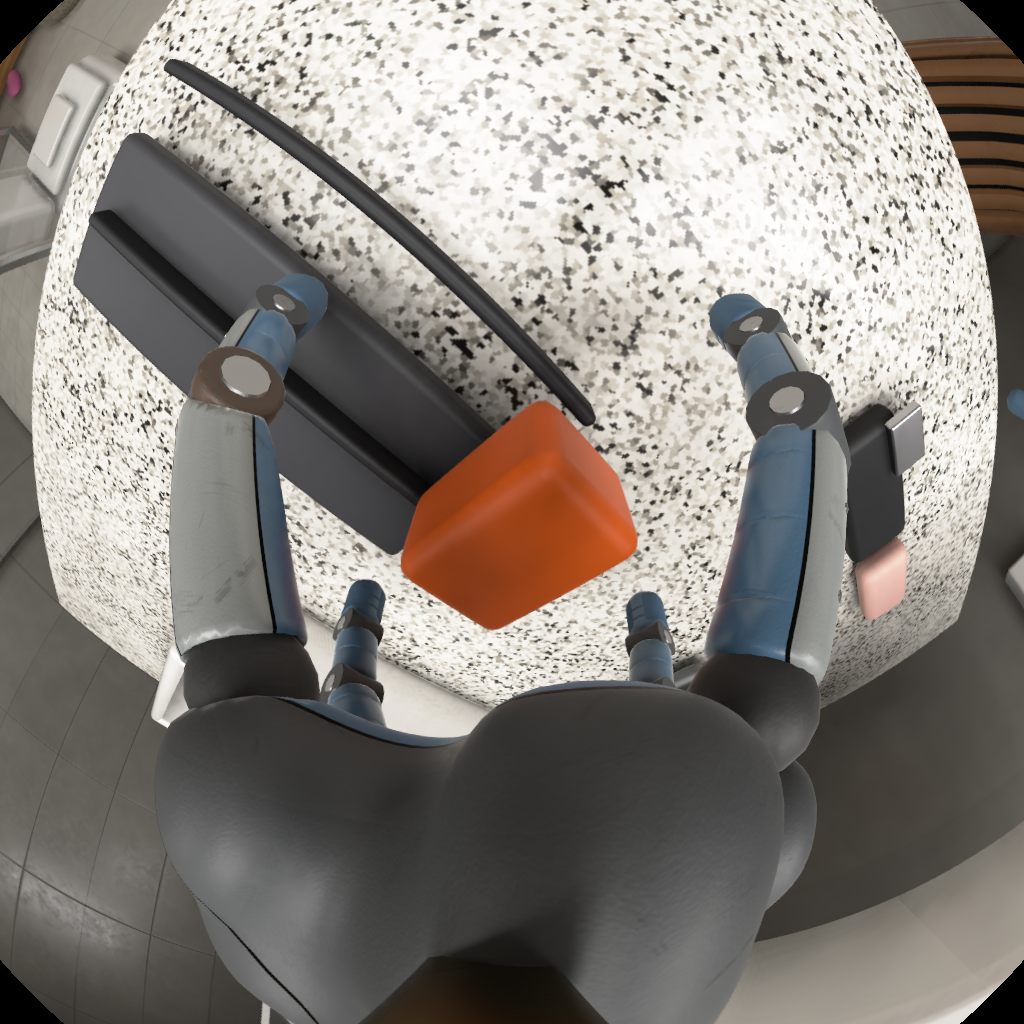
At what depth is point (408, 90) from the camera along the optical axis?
0.103m

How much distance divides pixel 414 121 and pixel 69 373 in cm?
31.0

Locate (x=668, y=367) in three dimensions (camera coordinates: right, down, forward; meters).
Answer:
(0.078, -0.072, 0.185)

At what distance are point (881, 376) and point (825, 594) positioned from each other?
9.37 inches

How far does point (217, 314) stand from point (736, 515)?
0.311 metres

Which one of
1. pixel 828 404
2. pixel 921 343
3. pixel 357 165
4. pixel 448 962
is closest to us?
pixel 448 962

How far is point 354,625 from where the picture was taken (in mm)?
185

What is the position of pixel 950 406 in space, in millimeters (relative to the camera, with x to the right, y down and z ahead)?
(329, -79, 172)

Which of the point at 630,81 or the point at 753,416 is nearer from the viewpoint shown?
the point at 753,416

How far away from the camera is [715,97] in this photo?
0.097 meters

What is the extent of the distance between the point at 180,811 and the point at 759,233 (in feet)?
0.826

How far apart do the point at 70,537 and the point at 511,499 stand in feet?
1.805

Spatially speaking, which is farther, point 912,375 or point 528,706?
point 912,375

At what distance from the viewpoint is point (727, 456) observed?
0.706ft

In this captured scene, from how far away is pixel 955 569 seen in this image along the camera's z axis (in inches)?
11.27

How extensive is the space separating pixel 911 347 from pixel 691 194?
178 mm

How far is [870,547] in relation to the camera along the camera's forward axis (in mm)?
231

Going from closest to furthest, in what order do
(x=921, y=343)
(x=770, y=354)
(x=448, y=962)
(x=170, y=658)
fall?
(x=448, y=962), (x=770, y=354), (x=921, y=343), (x=170, y=658)

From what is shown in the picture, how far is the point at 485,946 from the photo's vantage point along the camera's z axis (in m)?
0.019

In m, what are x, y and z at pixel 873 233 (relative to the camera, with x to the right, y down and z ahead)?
(0.193, -0.149, 0.120)

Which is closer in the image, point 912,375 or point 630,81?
point 630,81

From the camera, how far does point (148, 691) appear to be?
1227 mm

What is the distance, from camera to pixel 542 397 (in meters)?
0.198
